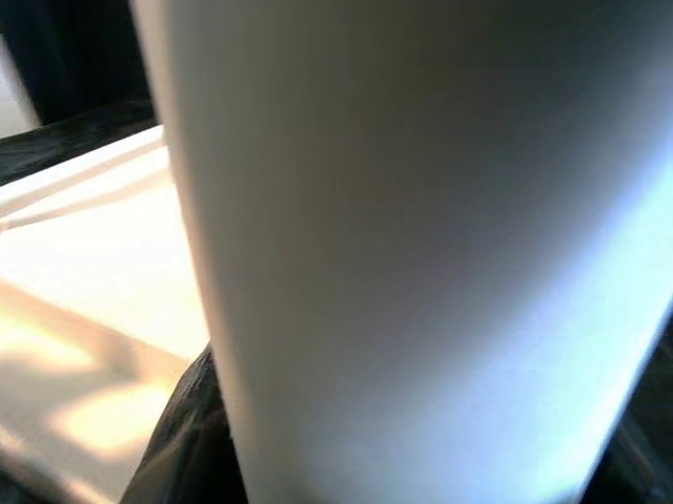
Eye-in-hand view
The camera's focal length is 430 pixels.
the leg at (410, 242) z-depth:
4.7 cm
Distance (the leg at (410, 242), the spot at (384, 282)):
0.6 cm
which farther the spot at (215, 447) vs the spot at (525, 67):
the spot at (215, 447)
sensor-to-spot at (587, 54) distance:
4.0 cm
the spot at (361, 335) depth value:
5.3 cm
